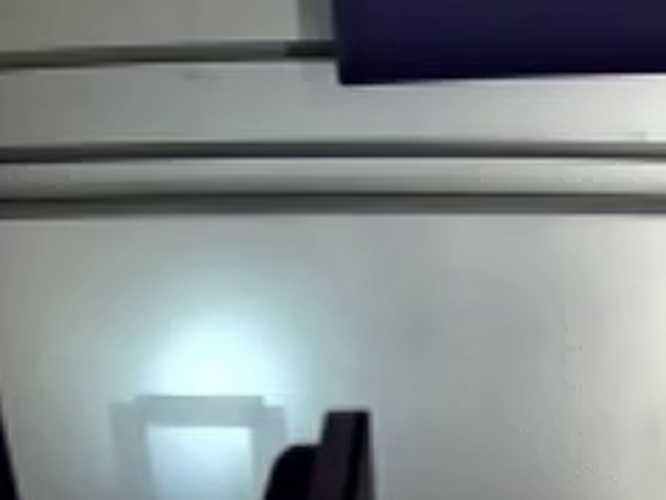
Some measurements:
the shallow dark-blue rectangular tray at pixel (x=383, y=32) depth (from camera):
51 cm
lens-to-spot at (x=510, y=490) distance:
59 cm
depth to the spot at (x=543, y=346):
56 cm
